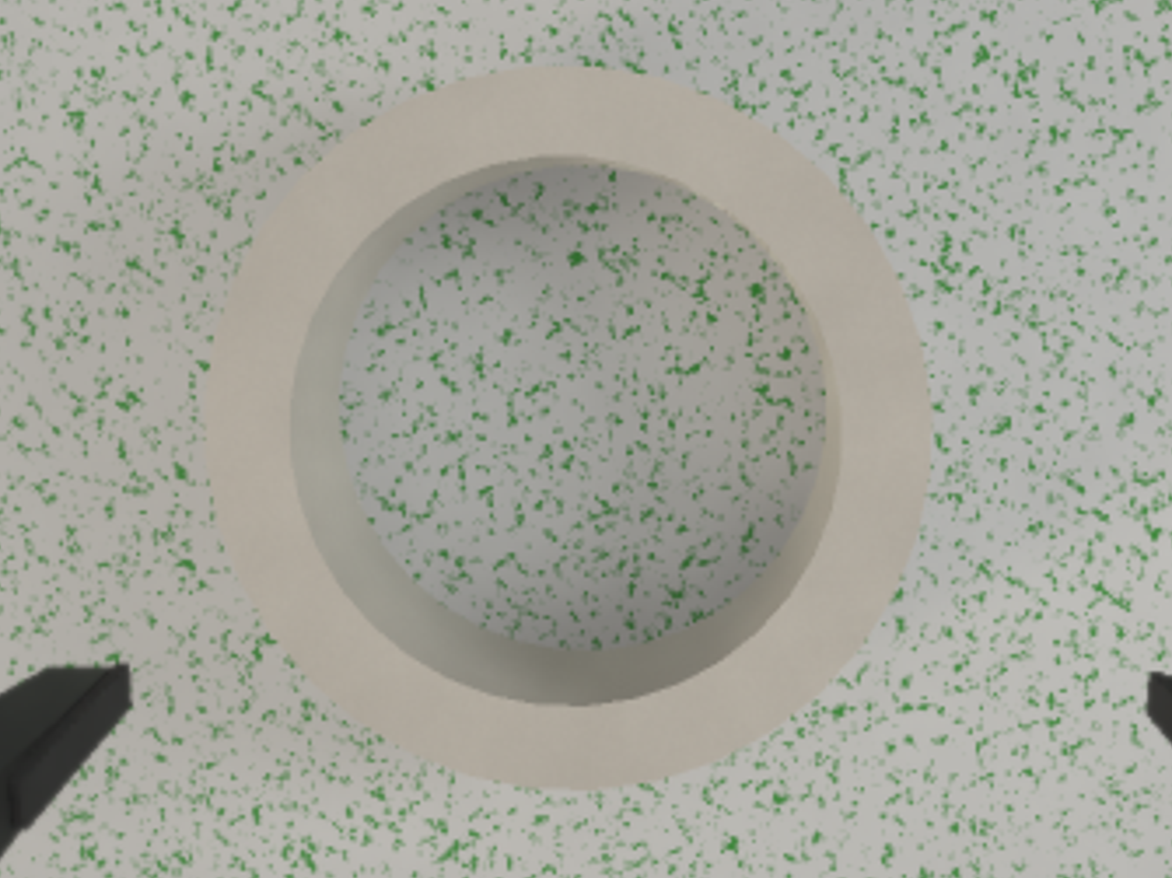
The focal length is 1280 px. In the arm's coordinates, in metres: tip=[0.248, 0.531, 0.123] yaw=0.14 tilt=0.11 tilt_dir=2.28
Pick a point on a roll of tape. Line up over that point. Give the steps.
Roll of tape: at (435, 648)
Spot straight below the gripper: (669, 500)
Error right in the image ≈ -0.033 m
Error up in the image ≈ -0.020 m
Image right, in the arm's axes = (cos(yaw), sin(yaw)) = (cos(0.14), sin(0.14)) = (0.990, 0.140)
Image up, in the arm's axes = (-sin(yaw), cos(yaw)) = (-0.140, 0.990)
Move = error right × image right + error up × image up = -0.033 × (0.990, 0.140) + (-0.020) × (-0.140, 0.990) = (-0.030, -0.024) m
New position = tip + move = (0.248, 0.531) + (-0.030, -0.024) = (0.218, 0.507) m
Distance to move = √((-0.030)² + (-0.024)²) = 0.038 m
Lined up before moving (within 0.02 m)? 0.038 ≥ 0.02, so no
